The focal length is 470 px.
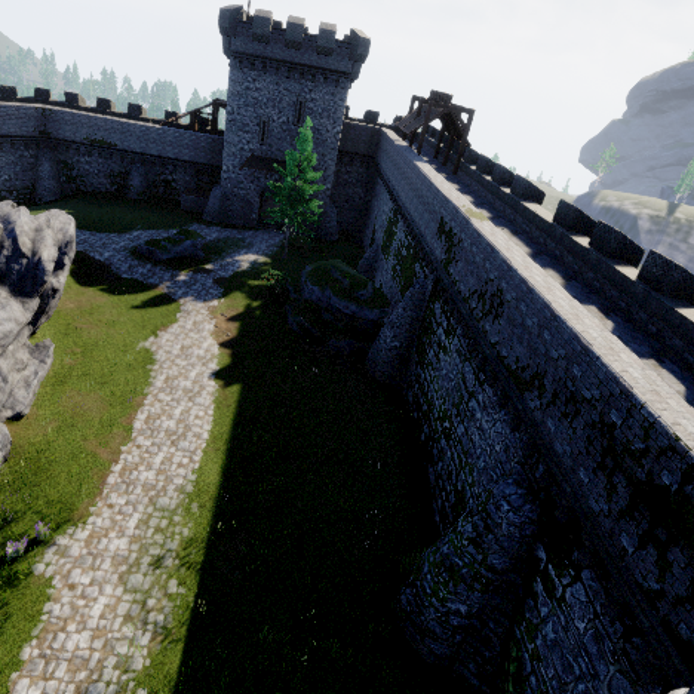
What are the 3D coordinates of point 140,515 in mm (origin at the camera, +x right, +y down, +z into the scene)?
(-6916, 5509, 16224)

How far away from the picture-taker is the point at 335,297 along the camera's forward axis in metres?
27.6

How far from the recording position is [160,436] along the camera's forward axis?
19249mm

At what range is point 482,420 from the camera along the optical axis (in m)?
15.9

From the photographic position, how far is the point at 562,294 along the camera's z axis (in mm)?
12531

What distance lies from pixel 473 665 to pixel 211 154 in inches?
1669

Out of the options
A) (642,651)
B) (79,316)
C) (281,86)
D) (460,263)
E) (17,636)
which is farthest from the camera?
(281,86)

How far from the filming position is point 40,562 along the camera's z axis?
14.2 metres

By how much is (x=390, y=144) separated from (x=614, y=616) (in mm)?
33505

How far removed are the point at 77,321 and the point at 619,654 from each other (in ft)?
81.4

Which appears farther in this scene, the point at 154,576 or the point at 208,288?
the point at 208,288

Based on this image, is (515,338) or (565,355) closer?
(565,355)

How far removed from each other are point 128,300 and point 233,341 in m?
7.08

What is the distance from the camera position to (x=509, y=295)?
45.5ft

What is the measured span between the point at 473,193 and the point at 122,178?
112 feet

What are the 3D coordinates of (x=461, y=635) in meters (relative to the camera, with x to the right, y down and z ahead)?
(3.11, 7.74, 13.92)

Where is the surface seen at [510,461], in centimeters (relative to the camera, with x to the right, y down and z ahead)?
(458, 312, 1389)

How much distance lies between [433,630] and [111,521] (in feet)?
34.2

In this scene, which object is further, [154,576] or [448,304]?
[448,304]

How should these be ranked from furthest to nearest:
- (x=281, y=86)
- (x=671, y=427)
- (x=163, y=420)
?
(x=281, y=86) → (x=163, y=420) → (x=671, y=427)

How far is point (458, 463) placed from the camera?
57.1 feet

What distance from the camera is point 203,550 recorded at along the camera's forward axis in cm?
1569

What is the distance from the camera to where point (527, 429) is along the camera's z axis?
12.5m
